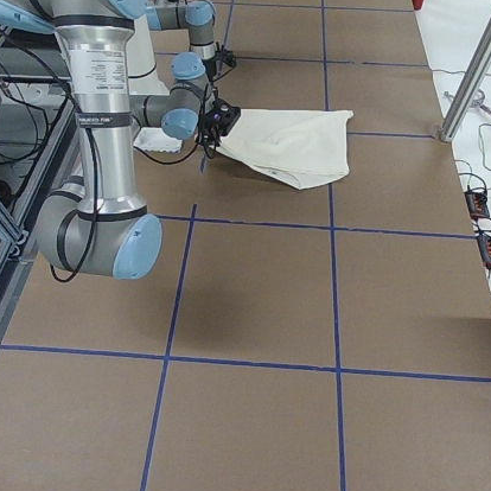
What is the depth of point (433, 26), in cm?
203.9
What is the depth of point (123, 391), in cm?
97.8
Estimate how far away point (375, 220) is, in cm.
125.9
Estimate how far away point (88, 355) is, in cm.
102.4
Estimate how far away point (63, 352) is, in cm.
103.0
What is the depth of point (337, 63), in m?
1.695
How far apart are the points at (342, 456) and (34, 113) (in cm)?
254.6
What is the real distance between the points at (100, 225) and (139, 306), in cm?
42.9
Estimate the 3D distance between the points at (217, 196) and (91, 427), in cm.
68.7
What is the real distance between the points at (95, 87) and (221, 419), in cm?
70.6
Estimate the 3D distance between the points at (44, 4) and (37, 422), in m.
0.816
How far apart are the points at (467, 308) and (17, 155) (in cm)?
233.9
